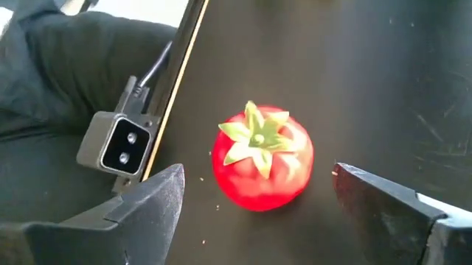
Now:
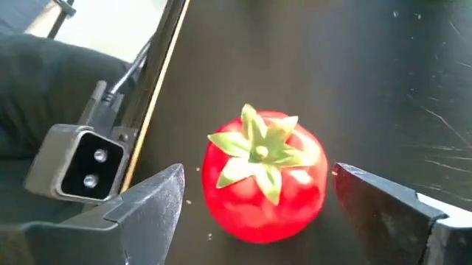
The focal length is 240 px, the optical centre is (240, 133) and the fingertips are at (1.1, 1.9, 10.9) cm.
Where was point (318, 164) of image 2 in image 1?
[304, 151]
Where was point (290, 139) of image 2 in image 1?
[282, 130]
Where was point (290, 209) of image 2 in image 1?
[279, 184]
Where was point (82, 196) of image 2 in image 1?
[118, 170]
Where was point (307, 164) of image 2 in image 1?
[293, 150]
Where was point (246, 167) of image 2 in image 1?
[246, 150]
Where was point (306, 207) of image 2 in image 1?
[293, 183]
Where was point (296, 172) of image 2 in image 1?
[285, 156]
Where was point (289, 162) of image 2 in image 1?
[279, 147]
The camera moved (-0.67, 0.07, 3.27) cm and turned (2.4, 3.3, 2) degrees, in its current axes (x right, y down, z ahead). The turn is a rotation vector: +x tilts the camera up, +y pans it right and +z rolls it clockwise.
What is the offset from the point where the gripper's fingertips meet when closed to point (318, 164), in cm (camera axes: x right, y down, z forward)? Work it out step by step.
In image 1: (304, 151)
Lens distortion: small
Corrected for the turn = (304, 151) rotated by (-2.4, -3.3, -2) degrees = (290, 159)
Disparity in x = 290 − 318 = -28 px
Pixels from centre = 290 − 240 = 50 px
Depth = (focal length × move right − pixels from centre × move ahead) ÷ disparity = (240 × (-0.67) − 50 × 3.27) ÷ (-28) = (-160.8 − 163.5) ÷ (-28) = -324.3 ÷ (-28) = 11.6 cm
Right of the camera = (x − centre x) × depth ÷ focal length = (318 − 240) × 11.6 ÷ 240 = 3.8 cm
Down from the camera = (y − centre y) × depth ÷ focal length = (164 − 133) × 11.6 ÷ 240 = 1.5 cm
From the fingertips = (right, down, depth) − fingertips = (3.8, 1.5, 11.6) − (1.1, 1.9, 10.9) = (2.7, -0.4, 0.7) cm
Between the fingers? maybe
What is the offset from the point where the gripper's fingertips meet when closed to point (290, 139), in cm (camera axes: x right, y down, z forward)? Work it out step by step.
In image 1: (282, 130)
Lens distortion: small
Corrected for the turn = (282, 130) rotated by (-2.4, -3.3, -2) degrees = (268, 139)
Disparity in x = 268 − 290 = -22 px
Pixels from centre = 268 − 240 = 28 px
Depth = (focal length × move right − pixels from centre × move ahead) ÷ disparity = (240 × (-0.67) − 28 × 3.27) ÷ (-22) = (-160.8 − 91.56) ÷ (-22) = -252.36 ÷ (-22) = 11.5 cm
Right of the camera = (x − centre x) × depth ÷ focal length = (290 − 240) × 11.5 ÷ 240 = 2.4 cm
Down from the camera = (y − centre y) × depth ÷ focal length = (139 − 133) × 11.5 ÷ 240 = 0.3 cm
From the fingertips = (right, down, depth) − fingertips = (2.4, 0.3, 11.5) − (1.1, 1.9, 10.9) = (1.3, -1.6, 0.6) cm
Between the fingers? maybe
